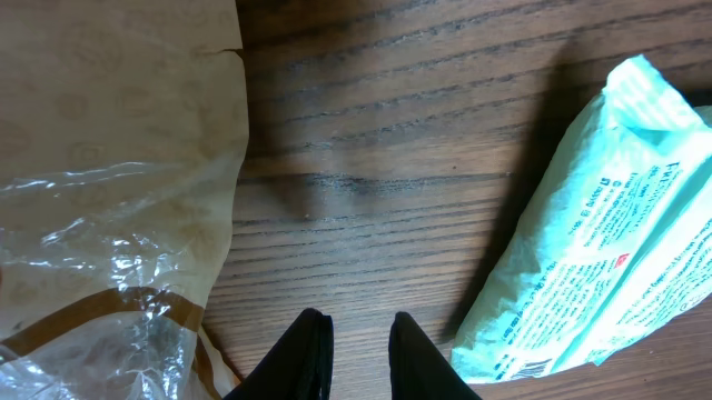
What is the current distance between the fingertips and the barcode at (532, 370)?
8.1 centimetres

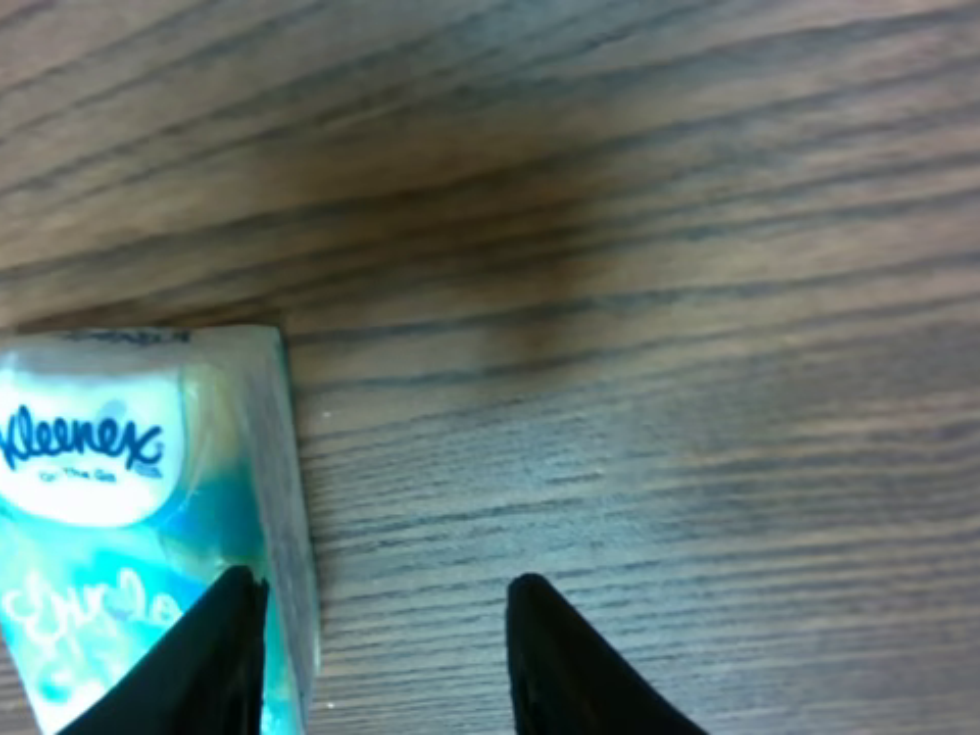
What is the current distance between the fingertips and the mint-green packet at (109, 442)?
4.8 centimetres

